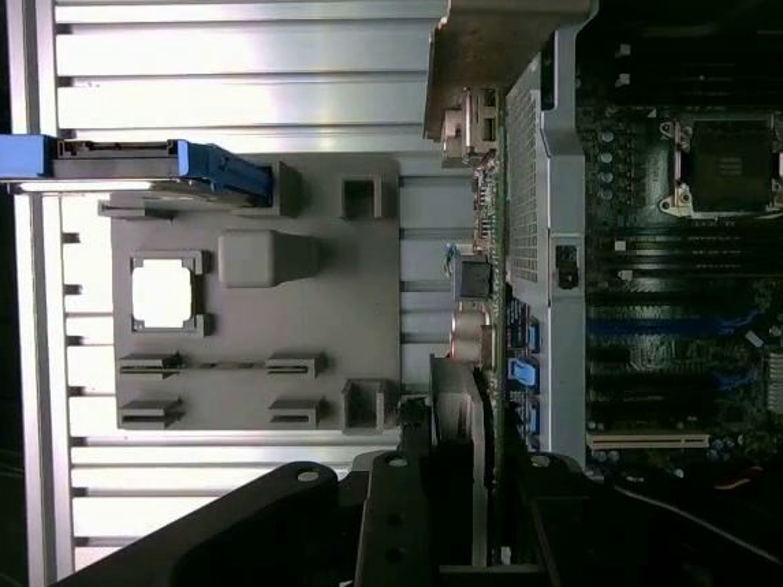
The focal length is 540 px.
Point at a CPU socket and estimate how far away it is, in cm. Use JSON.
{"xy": [727, 167], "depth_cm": 38.5}
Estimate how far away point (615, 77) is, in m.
0.381
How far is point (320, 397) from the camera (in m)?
0.409
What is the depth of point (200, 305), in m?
0.404
